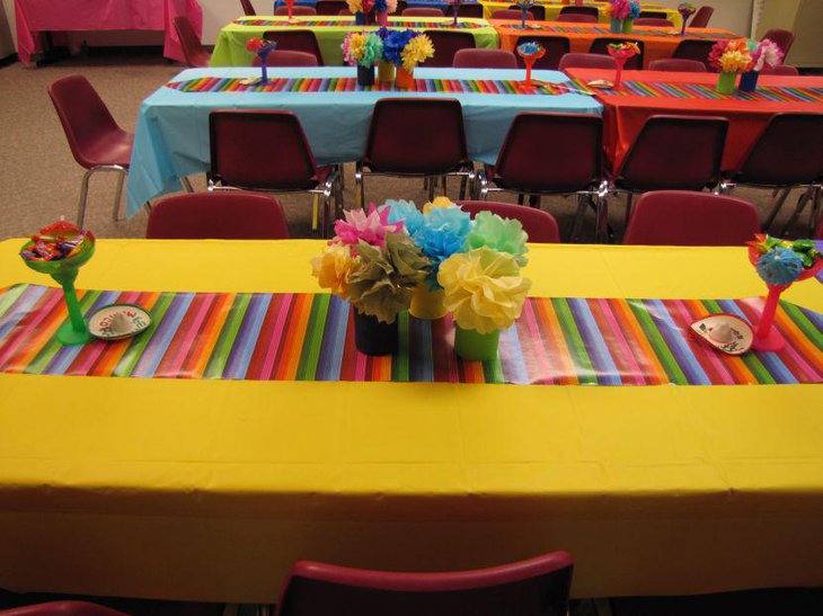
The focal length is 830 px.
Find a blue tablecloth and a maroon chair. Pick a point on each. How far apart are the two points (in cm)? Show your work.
Blue tablecloth: pixel (320, 121), depth ≈ 349.0 cm
Maroon chair: pixel (91, 135), depth ≈ 378.5 cm
Gap across the image ≈ 107.5 cm
Depth gap = 378.5 - 349.0 = 29.5 cm
Straight-line distance = √(gap across the image² + depth gap²) = √(107.5² + 29.5²) = 111.5 cm
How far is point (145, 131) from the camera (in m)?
3.426
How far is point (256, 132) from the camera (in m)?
3.185
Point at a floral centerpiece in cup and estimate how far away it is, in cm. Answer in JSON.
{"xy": [372, 275], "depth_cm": 179.4}
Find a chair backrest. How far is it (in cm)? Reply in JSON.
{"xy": [218, 217], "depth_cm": 245.3}
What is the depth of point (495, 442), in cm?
174.9
